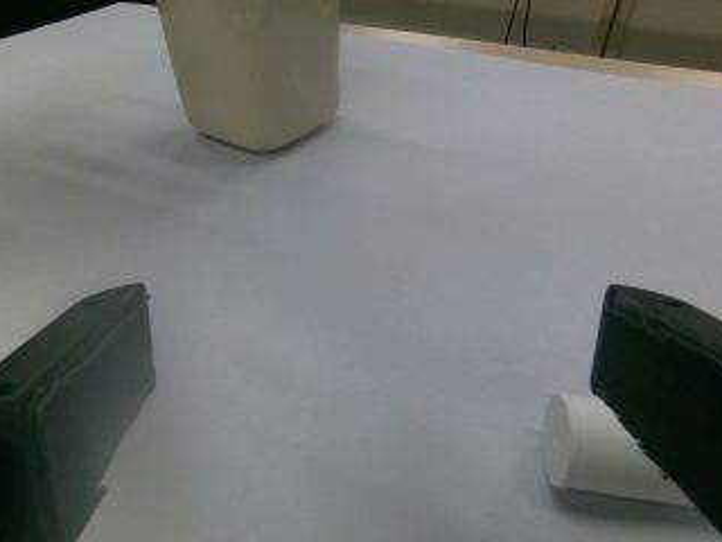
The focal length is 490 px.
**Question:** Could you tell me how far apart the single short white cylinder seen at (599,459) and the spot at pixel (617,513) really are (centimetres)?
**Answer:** They're about 2.1 centimetres apart.

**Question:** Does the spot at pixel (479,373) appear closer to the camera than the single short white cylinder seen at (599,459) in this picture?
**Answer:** no

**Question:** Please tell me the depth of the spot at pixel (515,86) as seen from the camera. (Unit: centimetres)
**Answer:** About 35.8 centimetres from the camera.

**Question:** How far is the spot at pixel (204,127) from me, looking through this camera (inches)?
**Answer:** Maybe 11.5 inches.

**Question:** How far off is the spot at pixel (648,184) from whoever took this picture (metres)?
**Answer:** Depth: 0.259 metres.

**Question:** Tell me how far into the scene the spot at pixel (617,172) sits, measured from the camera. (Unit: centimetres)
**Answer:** Estimated at 26.8 centimetres.

